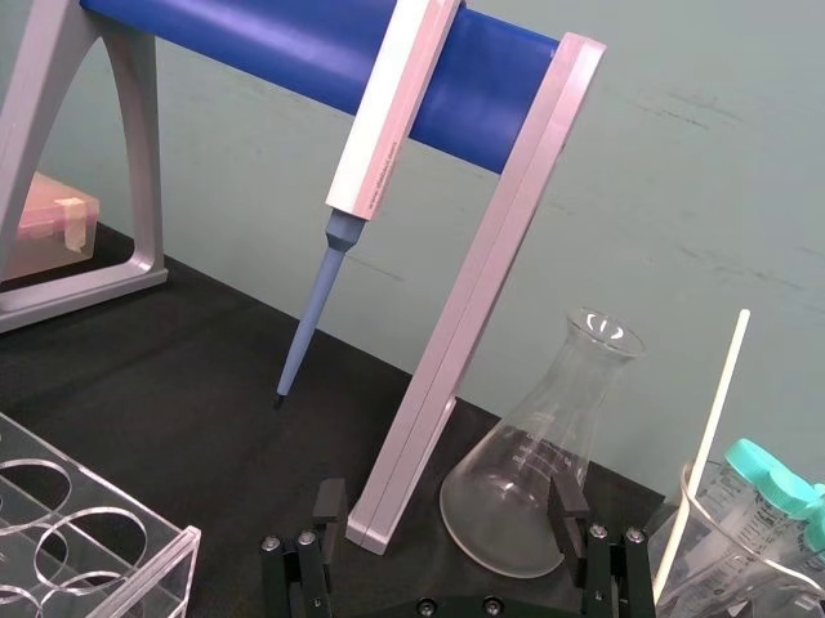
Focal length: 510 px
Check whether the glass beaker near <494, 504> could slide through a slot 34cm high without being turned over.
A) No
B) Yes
B
